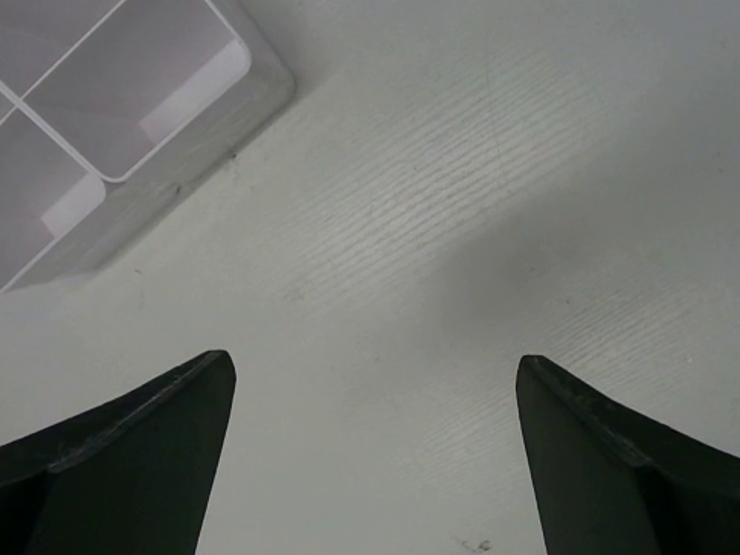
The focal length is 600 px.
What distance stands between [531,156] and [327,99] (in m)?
0.116

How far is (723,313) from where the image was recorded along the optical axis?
0.303 meters

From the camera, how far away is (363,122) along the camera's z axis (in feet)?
1.088

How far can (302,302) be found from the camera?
35.4cm

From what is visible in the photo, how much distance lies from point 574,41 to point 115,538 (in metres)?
0.301

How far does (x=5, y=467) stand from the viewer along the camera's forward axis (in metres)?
0.078

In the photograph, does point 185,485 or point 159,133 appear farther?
point 159,133

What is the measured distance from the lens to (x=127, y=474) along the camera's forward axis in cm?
9.4

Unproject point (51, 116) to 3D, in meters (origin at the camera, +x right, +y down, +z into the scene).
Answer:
(-0.146, -0.074, 0.280)

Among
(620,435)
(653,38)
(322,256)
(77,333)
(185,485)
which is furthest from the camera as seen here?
(77,333)

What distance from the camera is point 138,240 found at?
0.373 meters

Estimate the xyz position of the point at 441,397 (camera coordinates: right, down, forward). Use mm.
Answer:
(42, 69, 343)

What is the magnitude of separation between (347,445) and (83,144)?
218 millimetres

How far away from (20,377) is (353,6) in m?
0.321

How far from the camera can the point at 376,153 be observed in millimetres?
332

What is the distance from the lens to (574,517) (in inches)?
3.95

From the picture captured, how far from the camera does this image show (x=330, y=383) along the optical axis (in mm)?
357

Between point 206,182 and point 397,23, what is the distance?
0.141 meters

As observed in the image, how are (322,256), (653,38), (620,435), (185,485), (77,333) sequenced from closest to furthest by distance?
1. (620,435)
2. (185,485)
3. (653,38)
4. (322,256)
5. (77,333)

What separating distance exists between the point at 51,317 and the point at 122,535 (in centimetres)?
34.5

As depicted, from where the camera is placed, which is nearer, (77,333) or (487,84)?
(487,84)

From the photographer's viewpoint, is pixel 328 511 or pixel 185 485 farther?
pixel 328 511

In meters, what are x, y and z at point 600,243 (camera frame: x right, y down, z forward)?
(0.123, -0.018, 0.312)
